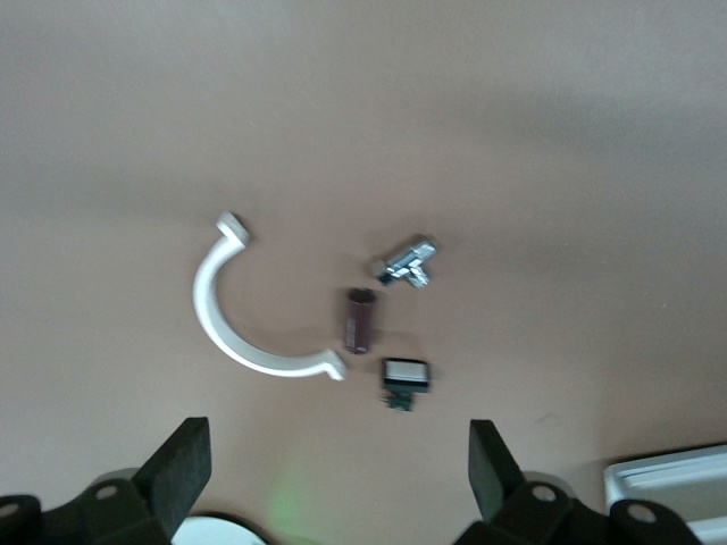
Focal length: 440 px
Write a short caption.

Small assorted parts on a plain surface, seen between black gripper fingers.

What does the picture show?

A few small parts, including a curved white piece and a shiny metal fitting, lie on a plain beige-grey surface in front of two black gripper fingers.

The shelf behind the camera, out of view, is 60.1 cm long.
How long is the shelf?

60.1 cm

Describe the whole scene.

Four small objects sit near the middle of a plain beige-grey surface: a curved white piece, a shiny metal fitting, a dark brown cylinder and a small dark part with a pale grey face. Two black gripper fingers reach in from the bottom corners. A white tray-like object is partly visible at the lower right, and part of a round white object shows at the bottom edge.

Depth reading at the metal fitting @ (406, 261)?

The camera is separated from the metal fitting @ (406, 261) by 401mm.

